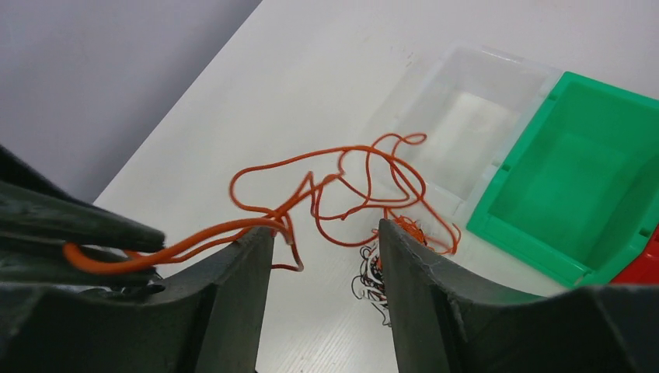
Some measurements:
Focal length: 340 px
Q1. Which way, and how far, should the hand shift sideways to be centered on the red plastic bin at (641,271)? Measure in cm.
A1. right by 25.0

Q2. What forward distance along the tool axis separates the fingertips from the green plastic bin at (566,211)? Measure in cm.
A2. 12.2

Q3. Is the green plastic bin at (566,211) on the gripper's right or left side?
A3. right

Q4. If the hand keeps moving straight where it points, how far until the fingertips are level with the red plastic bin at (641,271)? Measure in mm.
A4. 34

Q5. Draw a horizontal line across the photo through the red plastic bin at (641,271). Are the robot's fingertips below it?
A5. no

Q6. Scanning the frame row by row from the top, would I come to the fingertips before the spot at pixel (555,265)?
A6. yes

